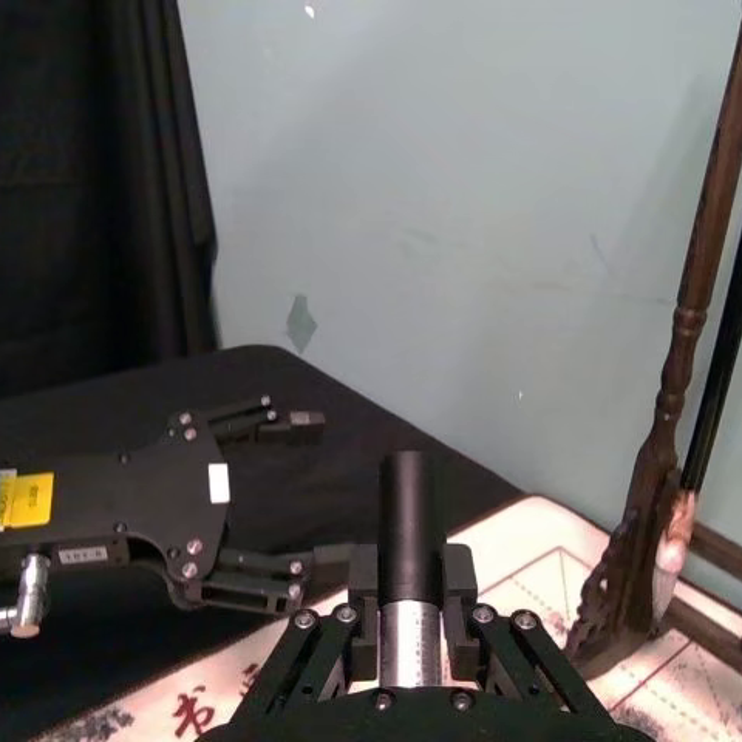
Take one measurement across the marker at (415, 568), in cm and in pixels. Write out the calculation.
Actual span: about 1.5 cm
Opposite edges: (379, 568), (439, 568)
Apparent span = 439 - 379 = 60 px
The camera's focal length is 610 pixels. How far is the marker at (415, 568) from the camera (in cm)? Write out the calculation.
Distance from the camera = focal length * actual span / apparent span = 610 * 1.5 / 60 = 15.2 cm
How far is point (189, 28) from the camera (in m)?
0.73
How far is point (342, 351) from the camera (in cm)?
65.5
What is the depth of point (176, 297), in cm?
80.8
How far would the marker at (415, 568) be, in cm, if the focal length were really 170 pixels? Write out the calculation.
Distance from the camera = focal length * actual span / apparent span = 170 * 1.5 / 60 = 4.2 cm
